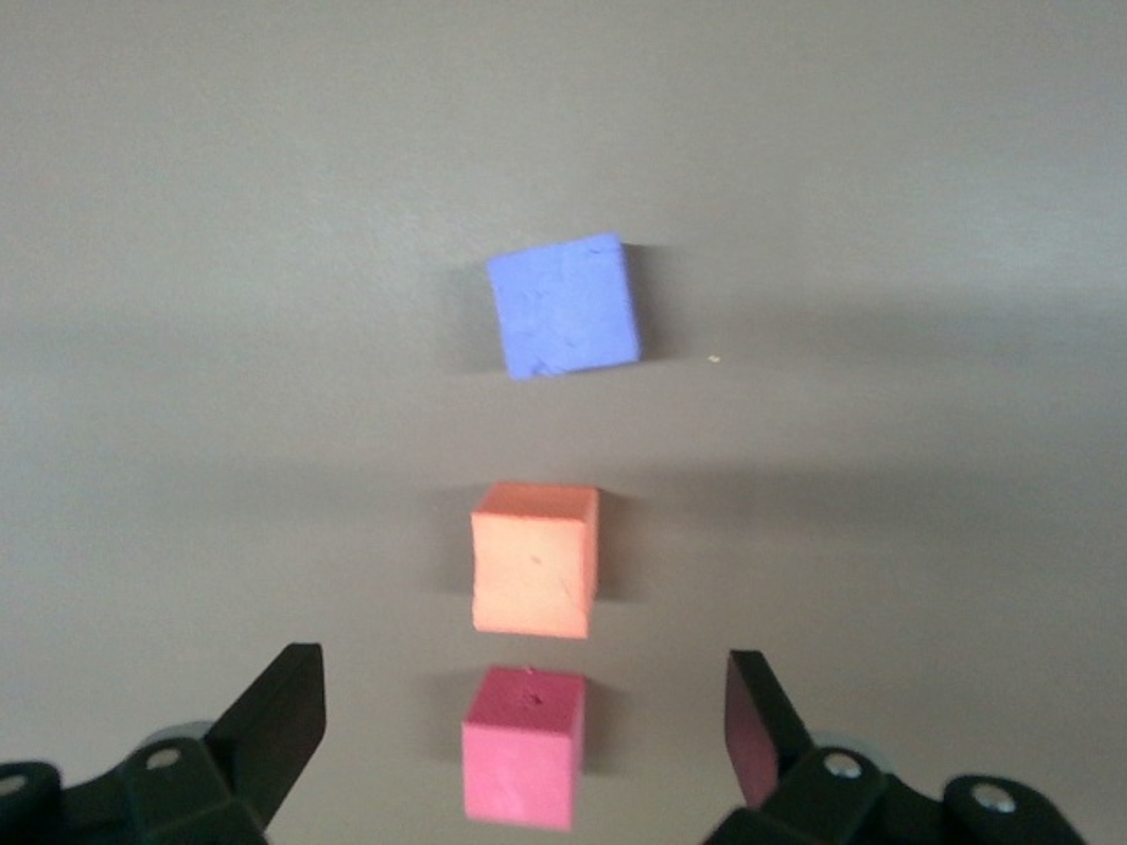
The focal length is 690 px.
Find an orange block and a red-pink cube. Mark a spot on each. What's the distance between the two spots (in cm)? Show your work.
Orange block: at (534, 529), depth ≈ 34.1 cm
Red-pink cube: at (522, 726), depth ≈ 37.0 cm
Offset in the image plane ≈ 11.2 cm
Depth offset = 37.0 - 34.1 = 2.9 cm
Total distance = √(offset in the image plane² + depth offset²) = √(11.2² + 2.9²) = 11.6 cm
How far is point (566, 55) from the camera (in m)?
0.347
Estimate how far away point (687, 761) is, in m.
0.419
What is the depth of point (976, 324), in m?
0.348
